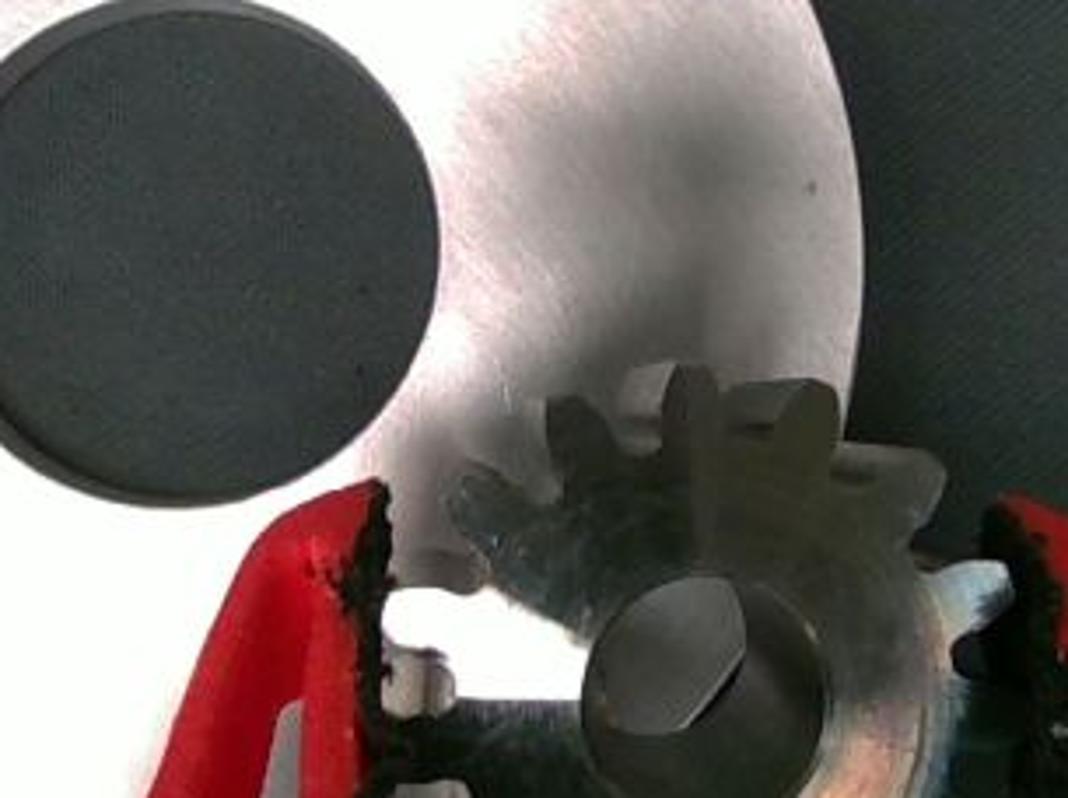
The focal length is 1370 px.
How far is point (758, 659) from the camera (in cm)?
8.6
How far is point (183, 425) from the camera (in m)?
0.134
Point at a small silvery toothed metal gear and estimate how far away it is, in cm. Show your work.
Position in the image: (705, 701)
Edges: (432, 700), (968, 700)
Apparent size = 968 − 432 = 536 px
Actual size ≈ 3.3 cm
Distance from the camera = focal length × actual size / apparent size = 1370 × 3.3 / 536 = 8.4 cm
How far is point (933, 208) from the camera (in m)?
0.141
